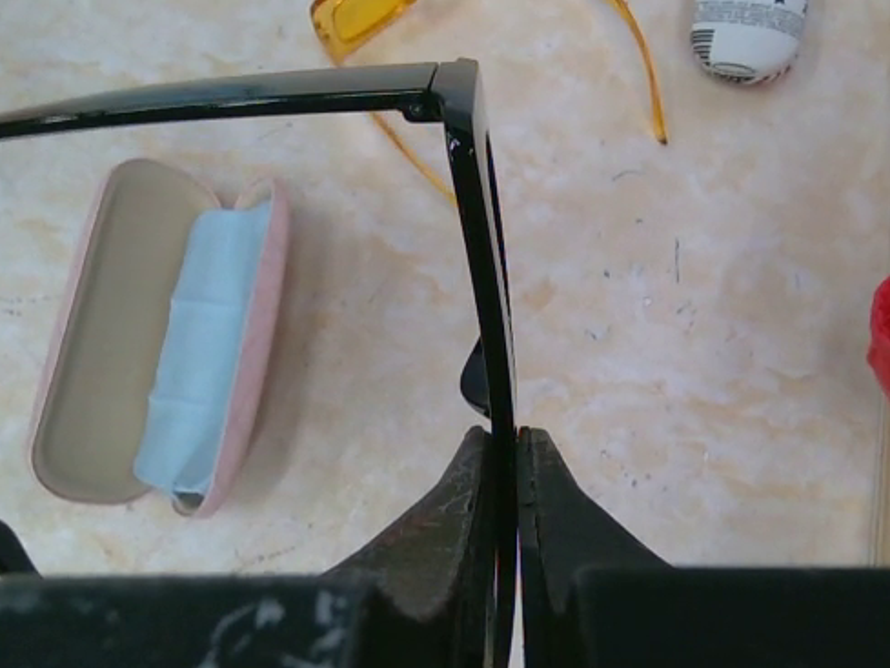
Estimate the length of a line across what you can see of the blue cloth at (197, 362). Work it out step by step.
Actual size ≈ 13.9 cm
Endpoints: (168, 493), (232, 212)
Apparent size = √((232 − 168)² + (493 − 212)²) = 288 px
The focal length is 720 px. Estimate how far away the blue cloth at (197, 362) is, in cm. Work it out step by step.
Distance = focal length × actual size / apparent size = 720 × 13.9 / 288 = 34.8 cm
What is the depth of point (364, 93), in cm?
10.3
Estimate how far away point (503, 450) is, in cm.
12.5
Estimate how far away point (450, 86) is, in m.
0.104
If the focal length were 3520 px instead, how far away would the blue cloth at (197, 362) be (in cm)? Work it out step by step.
Distance = focal length × actual size / apparent size = 3520 × 13.9 / 288 = 169.9 cm
